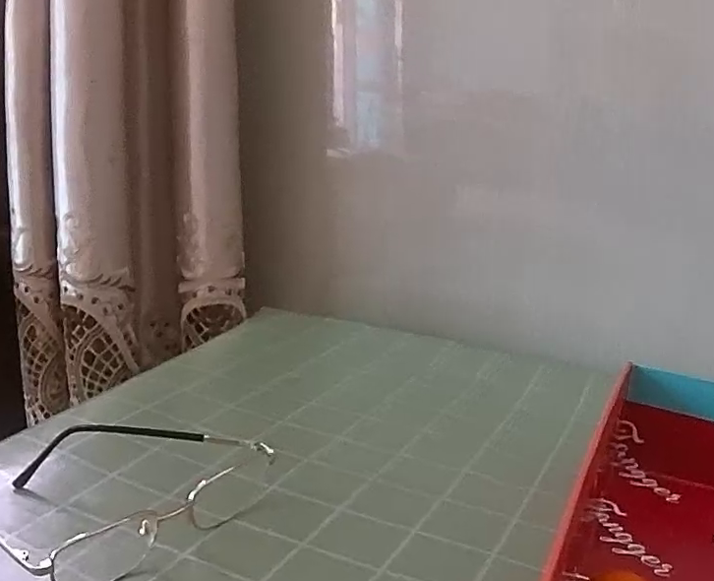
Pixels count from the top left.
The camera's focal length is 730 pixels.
**Question:** Tell me if the surface at (651,138) is farther away than the surface at (349,41).
**Answer:** No.

**Question:** Please tell me the depth of the surface at (117,223) as seen from the camera. (in millimetres)
**Answer:** 626 mm.

**Question:** Estimate the camera's range to the surface at (462,331). (in millimetres)
**Answer:** 643 mm.

**Question:** Please determine how far apart the surface at (577,18) and the surface at (143,40) are. (in millimetres)
**Answer:** 372 mm.

